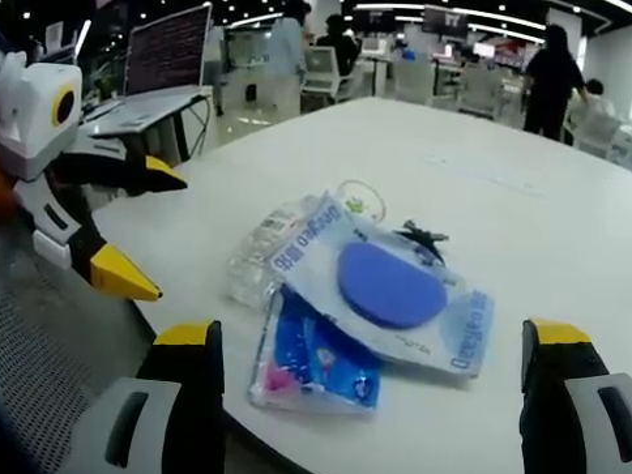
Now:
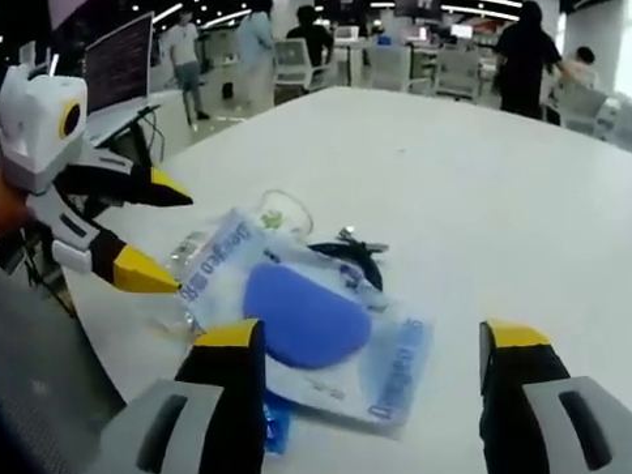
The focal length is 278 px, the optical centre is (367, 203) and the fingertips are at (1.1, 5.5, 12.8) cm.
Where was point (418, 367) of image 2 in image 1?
[486, 328]
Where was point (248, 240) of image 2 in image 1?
[338, 220]
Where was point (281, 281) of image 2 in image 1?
[370, 256]
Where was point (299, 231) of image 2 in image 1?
[375, 218]
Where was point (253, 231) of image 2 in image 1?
[342, 213]
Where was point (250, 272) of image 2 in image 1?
[341, 247]
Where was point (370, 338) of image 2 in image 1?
[446, 305]
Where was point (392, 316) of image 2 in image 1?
[462, 289]
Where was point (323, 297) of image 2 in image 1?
[407, 270]
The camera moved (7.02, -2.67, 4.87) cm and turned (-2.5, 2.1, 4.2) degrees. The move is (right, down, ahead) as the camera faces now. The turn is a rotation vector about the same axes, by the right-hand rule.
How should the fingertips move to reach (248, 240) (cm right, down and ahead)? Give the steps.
Same point in image 1: (338, 220)
Lens distortion: too large to triangulate
Estimated depth ≈ 23.9 cm
Right of the camera ≈ -11.0 cm
Down from the camera ≈ 3.4 cm
Offset = (right, down, depth) - fingertips = (-11.0, 3.4, 23.9) - (1.1, 5.5, 12.8) = (-12.1, -2.1, 11.1) cm
Between the fingers? no
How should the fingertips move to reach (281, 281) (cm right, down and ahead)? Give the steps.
Same point in image 1: (370, 256)
Lens distortion: too large to triangulate
Estimated depth ≈ 22.2 cm
Right of the camera ≈ -7.3 cm
Down from the camera ≈ 6.6 cm
Offset = (right, down, depth) - fingertips = (-7.3, 6.6, 22.2) - (1.1, 5.5, 12.8) = (-8.4, 1.1, 9.4) cm
Between the fingers? no
